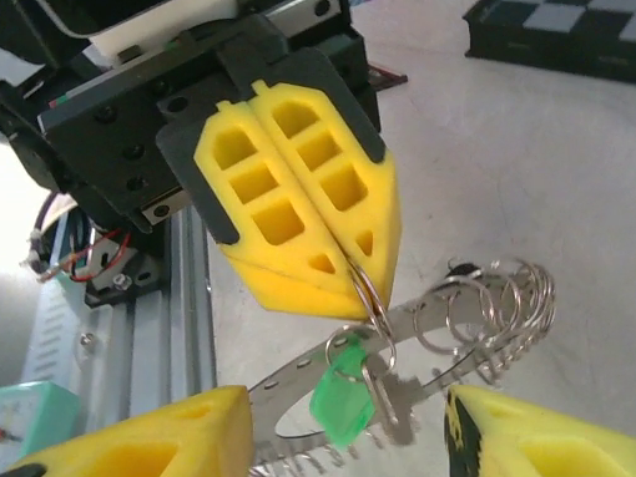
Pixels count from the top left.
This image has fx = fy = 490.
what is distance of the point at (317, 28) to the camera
Roughly 16.0 cm.
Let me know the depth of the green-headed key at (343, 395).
About 12.9 cm from the camera.
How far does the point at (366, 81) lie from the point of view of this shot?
The point at (366, 81) sits about 17.8 cm away.
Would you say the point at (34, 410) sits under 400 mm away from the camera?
yes
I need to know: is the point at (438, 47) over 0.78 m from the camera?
no
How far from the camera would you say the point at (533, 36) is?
I'd say 41.8 cm.
